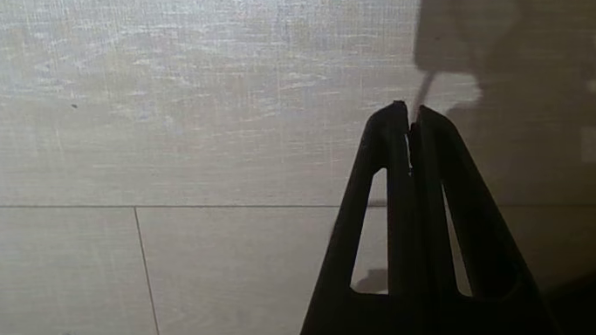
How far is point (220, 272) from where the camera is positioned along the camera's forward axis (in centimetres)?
51.9

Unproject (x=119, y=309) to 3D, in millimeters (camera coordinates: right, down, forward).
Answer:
(-163, 131, 549)

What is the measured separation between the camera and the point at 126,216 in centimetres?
50.6

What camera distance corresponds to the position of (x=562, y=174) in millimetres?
446

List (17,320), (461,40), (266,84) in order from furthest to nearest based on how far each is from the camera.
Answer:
(17,320), (266,84), (461,40)

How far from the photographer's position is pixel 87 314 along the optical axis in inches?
21.90

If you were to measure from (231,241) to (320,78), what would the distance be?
166 millimetres

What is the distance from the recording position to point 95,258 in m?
0.53

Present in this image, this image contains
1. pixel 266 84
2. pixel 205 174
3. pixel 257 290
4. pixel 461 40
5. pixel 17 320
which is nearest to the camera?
pixel 461 40

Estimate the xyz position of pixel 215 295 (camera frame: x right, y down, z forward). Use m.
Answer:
(-0.073, 0.115, 0.530)

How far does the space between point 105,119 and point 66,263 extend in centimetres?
14.9

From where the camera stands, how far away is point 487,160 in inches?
17.60

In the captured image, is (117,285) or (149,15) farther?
(117,285)

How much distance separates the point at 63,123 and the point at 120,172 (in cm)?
5.9

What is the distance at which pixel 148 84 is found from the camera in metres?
0.45

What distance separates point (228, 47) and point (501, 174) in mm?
240

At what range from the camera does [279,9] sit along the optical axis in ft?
1.37

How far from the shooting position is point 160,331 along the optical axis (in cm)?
55.5

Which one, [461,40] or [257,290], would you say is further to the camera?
[257,290]

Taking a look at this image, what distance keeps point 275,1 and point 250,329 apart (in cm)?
30.2

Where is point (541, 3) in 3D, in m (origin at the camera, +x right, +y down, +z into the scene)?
(0.178, -0.121, 0.394)

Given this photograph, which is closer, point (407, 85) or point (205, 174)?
point (407, 85)

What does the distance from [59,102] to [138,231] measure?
12.5cm
